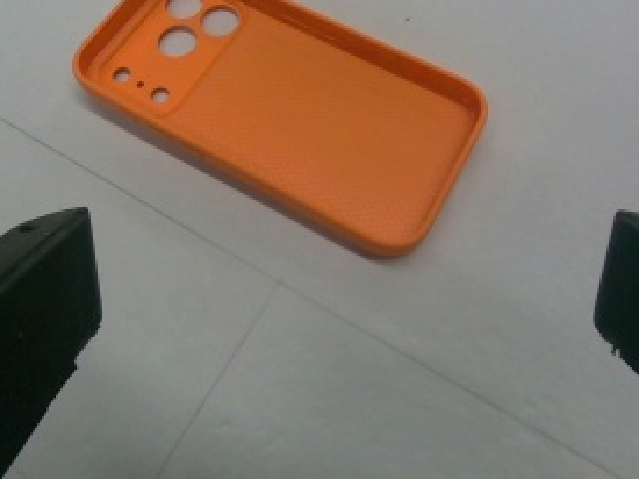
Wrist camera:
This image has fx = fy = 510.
- From end to end, how long is the orange case seen at (335,124)?
- About 156 millimeters, I think.
